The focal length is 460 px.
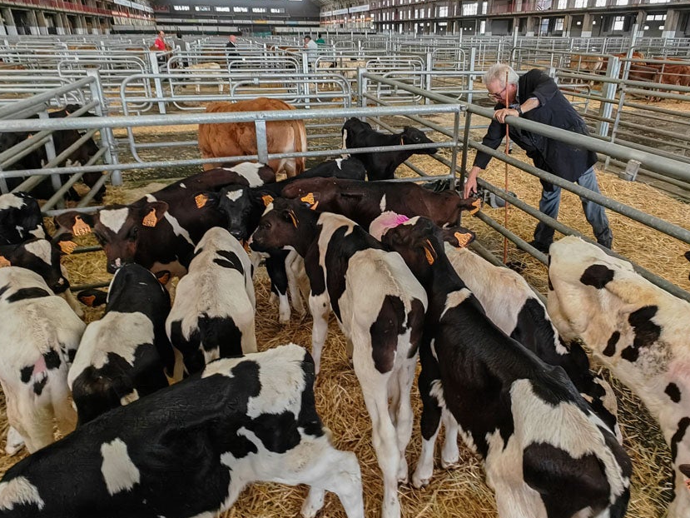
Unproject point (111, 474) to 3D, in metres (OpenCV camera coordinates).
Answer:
(-0.82, 0.75, 1.84)

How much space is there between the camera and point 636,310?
2201 millimetres

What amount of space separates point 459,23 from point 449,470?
2164 inches

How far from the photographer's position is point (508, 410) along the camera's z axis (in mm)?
1766

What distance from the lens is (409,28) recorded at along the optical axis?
206ft

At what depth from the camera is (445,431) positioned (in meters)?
2.59

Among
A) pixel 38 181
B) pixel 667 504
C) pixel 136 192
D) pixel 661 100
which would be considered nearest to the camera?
pixel 667 504

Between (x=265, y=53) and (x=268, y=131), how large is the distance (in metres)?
9.93

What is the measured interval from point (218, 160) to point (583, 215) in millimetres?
4301

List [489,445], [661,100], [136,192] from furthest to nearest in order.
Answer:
1. [661,100]
2. [136,192]
3. [489,445]

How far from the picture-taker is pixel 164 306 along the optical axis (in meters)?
2.78

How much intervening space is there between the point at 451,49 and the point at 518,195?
10178mm

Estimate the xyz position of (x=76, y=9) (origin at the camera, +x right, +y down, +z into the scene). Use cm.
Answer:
(-2997, -2836, 5073)

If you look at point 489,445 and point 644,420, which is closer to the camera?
point 489,445

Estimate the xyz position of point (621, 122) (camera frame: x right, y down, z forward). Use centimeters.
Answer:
(487, -240, 732)

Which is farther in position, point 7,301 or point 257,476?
point 7,301

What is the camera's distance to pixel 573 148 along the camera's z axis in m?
3.87

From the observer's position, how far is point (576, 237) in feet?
9.43

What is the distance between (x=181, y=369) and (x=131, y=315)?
485mm

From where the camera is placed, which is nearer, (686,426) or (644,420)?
(686,426)

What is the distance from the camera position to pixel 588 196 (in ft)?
8.43

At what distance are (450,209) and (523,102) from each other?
1.49 meters

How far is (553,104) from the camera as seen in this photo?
3.80 metres
